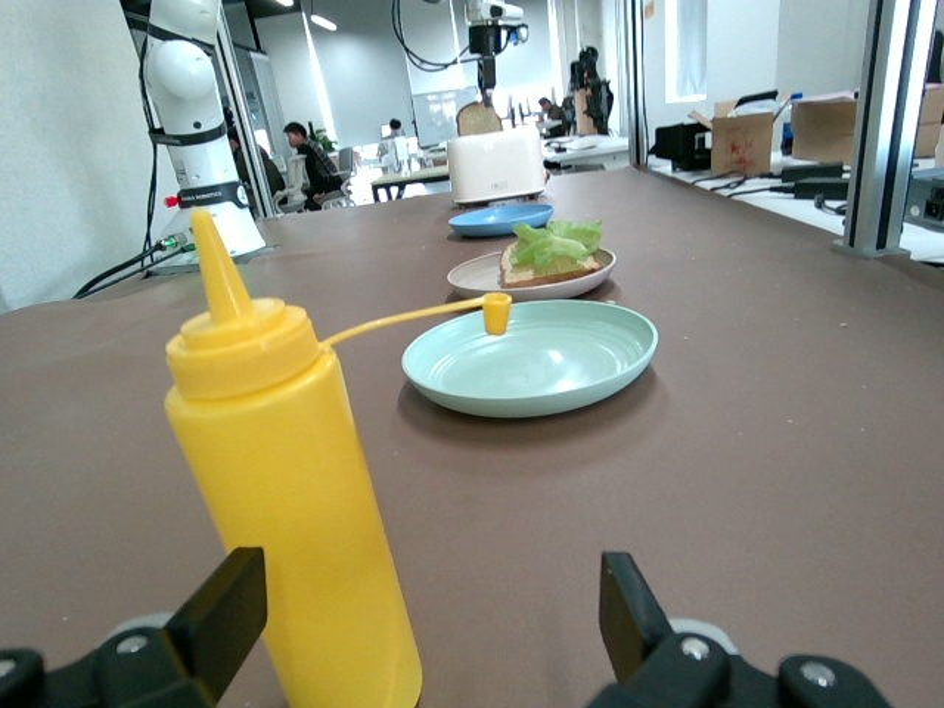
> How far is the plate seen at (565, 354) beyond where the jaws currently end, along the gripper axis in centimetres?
30.7
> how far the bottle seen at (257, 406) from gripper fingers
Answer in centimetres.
6.8
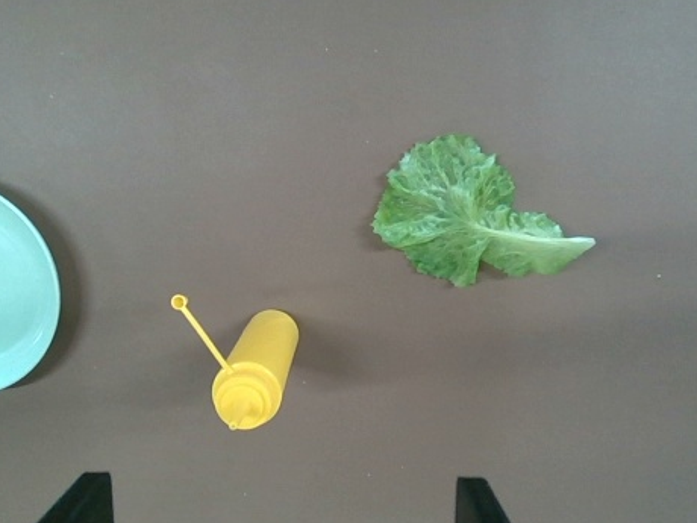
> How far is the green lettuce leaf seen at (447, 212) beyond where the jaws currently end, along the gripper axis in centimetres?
33.4
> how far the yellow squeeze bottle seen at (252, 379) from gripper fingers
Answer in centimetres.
22.5
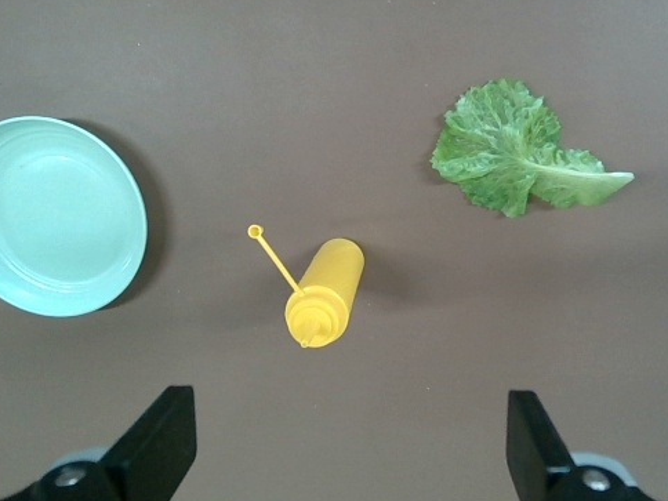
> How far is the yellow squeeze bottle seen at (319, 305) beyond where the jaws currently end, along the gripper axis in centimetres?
21.9
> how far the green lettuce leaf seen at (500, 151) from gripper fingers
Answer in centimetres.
36.1
